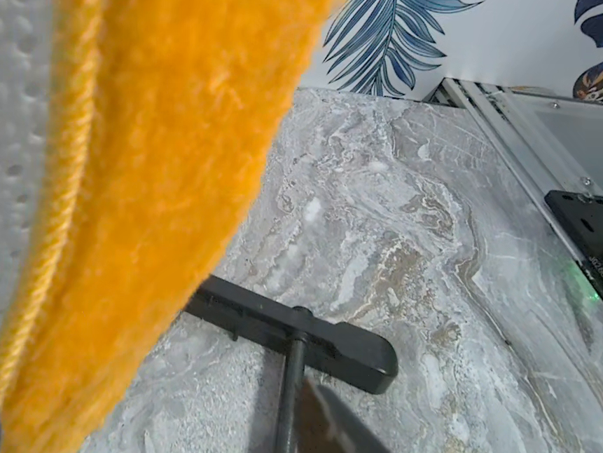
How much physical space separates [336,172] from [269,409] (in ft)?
0.840

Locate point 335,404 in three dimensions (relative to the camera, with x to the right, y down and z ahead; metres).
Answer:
(0.004, 0.029, 0.095)

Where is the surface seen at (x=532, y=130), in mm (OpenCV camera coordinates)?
(272, -120, 699)

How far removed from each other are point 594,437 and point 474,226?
0.178 metres

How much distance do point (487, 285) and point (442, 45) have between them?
34.4cm

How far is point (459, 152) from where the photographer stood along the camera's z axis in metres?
0.616

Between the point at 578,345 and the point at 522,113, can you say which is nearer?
the point at 578,345

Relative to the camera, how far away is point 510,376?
0.431m

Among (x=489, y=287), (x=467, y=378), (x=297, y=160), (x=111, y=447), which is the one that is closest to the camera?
(x=111, y=447)

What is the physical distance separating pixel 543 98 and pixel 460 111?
0.154m

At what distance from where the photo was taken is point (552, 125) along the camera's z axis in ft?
2.363

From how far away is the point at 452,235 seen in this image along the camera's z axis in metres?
0.516

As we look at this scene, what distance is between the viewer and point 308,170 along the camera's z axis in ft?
1.685

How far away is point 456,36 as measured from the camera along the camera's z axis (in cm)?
68.7

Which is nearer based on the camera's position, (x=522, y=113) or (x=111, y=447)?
(x=111, y=447)

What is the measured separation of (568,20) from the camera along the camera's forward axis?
70.1 cm

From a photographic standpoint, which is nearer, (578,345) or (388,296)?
(388,296)

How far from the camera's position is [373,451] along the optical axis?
3.38 inches

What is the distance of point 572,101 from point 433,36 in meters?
0.224

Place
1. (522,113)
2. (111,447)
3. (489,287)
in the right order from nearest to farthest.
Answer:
(111,447)
(489,287)
(522,113)

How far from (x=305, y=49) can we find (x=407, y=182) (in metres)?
0.487

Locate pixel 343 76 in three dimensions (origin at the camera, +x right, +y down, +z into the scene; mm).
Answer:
(55, -203, 701)

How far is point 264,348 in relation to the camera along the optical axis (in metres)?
0.365
